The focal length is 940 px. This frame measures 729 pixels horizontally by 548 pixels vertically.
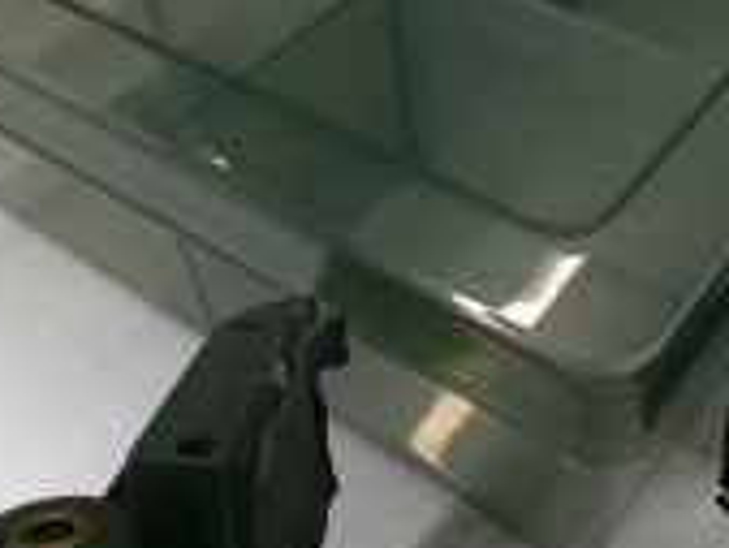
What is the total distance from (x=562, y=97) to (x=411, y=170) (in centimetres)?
2.1

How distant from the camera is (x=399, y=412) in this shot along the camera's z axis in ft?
0.390

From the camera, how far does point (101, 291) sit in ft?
0.525

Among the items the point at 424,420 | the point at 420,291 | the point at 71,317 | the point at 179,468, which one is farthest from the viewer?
the point at 71,317

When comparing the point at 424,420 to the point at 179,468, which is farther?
the point at 424,420

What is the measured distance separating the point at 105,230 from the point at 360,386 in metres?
0.050

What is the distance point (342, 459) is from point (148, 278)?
4.2 cm

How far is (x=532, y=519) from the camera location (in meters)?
0.115

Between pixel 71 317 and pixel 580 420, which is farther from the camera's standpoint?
pixel 71 317

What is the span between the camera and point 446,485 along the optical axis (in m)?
0.125

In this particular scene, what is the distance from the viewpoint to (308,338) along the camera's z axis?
9.1 centimetres

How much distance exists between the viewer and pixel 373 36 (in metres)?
0.125

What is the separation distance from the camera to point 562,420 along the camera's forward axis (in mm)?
88

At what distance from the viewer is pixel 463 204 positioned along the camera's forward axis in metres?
0.100

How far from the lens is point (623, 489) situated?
0.102 m

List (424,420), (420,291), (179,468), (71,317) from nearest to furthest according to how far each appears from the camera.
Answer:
(179,468) < (420,291) < (424,420) < (71,317)

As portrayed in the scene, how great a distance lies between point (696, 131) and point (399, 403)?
0.157 ft

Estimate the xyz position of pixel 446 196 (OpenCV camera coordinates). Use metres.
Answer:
(0.009, -0.008, 0.102)

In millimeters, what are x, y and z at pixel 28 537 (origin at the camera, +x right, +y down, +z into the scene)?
(-25, 20, 70)

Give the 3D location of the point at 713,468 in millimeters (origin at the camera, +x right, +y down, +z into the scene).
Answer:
(48, 27, 123)

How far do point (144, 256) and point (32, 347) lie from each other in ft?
0.091

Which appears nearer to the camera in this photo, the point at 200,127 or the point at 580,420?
the point at 580,420

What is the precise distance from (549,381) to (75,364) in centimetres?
8.9
